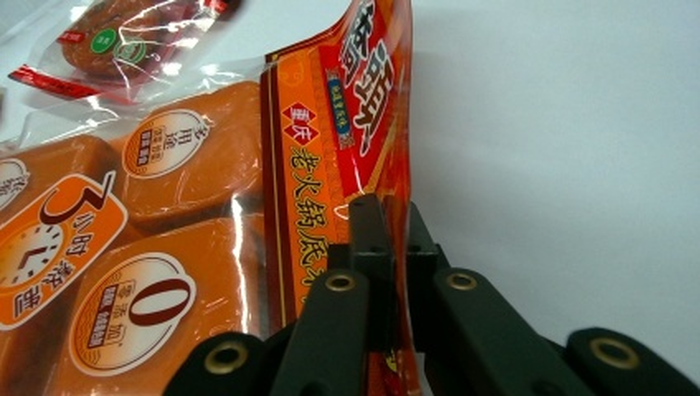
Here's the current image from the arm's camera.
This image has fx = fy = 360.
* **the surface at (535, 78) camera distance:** 5.6 inches.
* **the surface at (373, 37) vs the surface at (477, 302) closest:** The surface at (477, 302).
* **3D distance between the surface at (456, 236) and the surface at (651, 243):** 2.1 inches.
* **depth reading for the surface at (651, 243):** 4.0 inches.
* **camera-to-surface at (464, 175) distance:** 5.0 inches.
